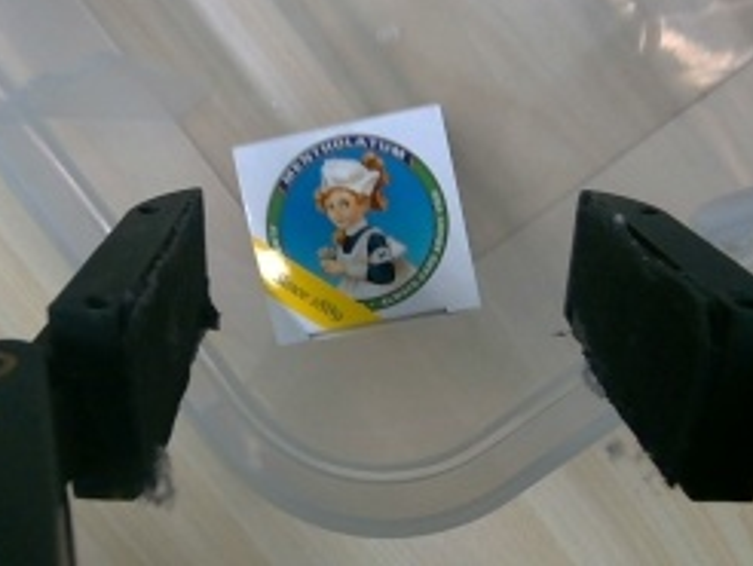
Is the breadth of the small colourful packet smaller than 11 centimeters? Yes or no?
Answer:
yes
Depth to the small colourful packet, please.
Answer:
14.0 centimeters
